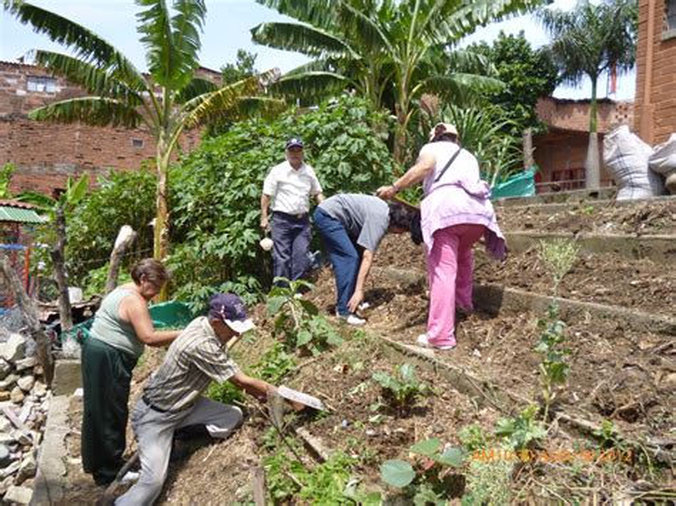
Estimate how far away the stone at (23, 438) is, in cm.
698.0
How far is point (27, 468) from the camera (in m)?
6.27
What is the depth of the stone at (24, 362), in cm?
806.2
